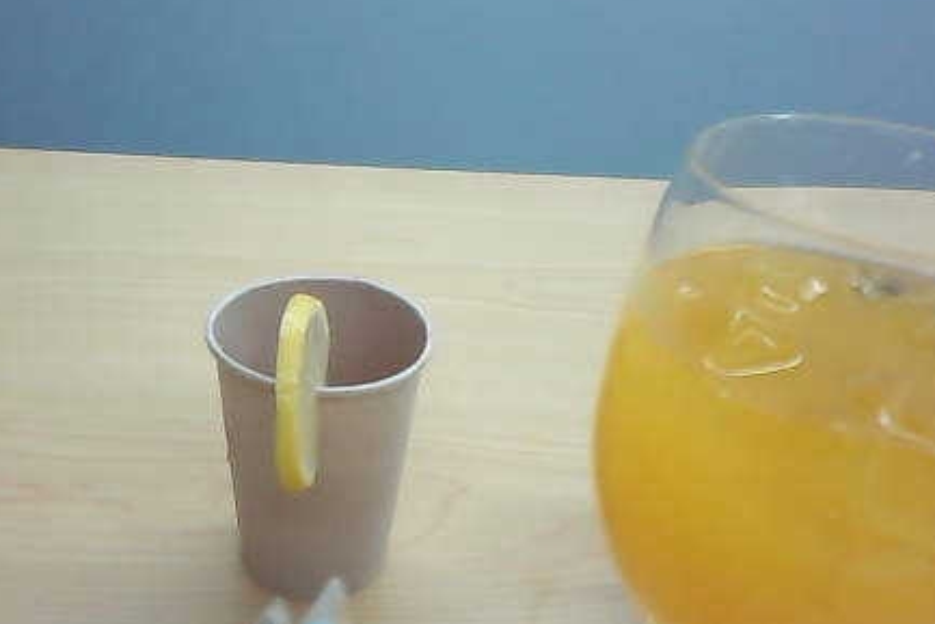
If the camera pans steadily, which direction, right or left, makes the cup at x=327, y=530 drop out of view soonest? Answer in JSON. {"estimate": "right"}
Splitting the image down the middle, would the left piece hold less or more of the lemon slice at x=303, y=342 than the right piece? Answer in JSON. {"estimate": "more"}
